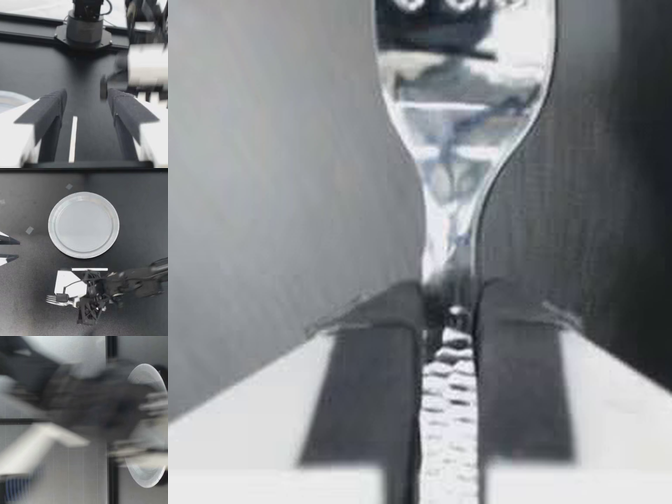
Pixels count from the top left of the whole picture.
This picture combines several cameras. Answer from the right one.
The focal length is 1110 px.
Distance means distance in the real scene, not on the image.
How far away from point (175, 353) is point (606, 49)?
0.359 feet

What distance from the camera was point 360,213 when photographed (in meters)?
0.22

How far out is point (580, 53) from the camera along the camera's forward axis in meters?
0.21

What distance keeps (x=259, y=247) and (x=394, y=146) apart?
3.6cm

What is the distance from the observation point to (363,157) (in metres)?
0.22

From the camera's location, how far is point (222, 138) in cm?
22.8

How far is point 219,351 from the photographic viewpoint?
0.772ft

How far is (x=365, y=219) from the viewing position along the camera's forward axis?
22.4cm

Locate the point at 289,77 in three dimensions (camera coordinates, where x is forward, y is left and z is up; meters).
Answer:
(0.223, 0.026, 0.035)

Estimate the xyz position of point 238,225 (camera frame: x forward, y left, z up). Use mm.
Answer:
(230, 37, 6)

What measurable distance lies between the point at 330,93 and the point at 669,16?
0.07 metres

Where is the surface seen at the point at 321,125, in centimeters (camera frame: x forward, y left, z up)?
(22.3, 2.0, 2.5)

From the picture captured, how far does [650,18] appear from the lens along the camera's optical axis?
0.681 ft

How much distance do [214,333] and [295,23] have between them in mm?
66

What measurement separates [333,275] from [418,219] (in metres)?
0.02

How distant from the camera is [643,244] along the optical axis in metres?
0.21

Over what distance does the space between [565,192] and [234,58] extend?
0.234 feet

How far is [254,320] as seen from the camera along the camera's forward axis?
233 mm
